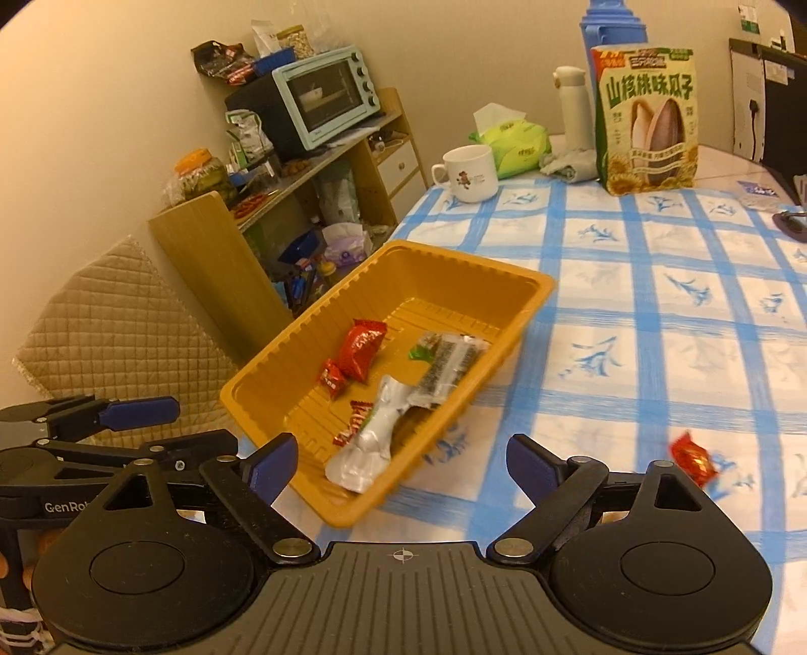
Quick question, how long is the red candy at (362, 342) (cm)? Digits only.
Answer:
6.2
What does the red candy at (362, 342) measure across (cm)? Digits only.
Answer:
3.6
